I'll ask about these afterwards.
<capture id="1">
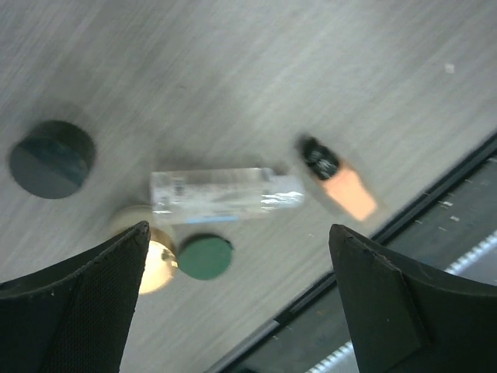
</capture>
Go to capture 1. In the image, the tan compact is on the right.
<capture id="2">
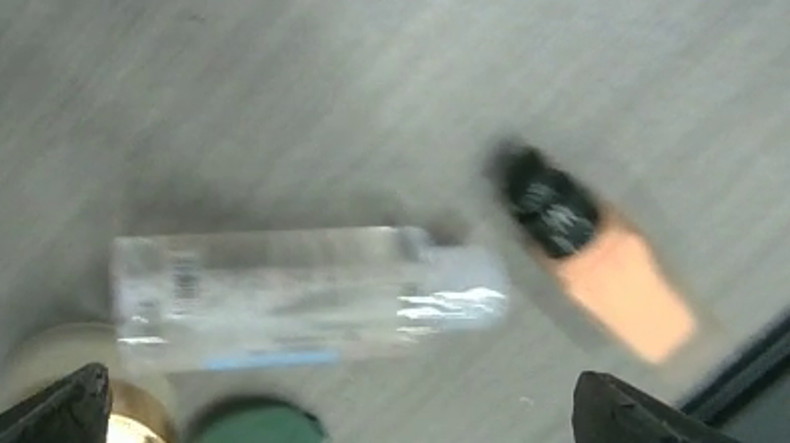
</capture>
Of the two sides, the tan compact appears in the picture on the right.
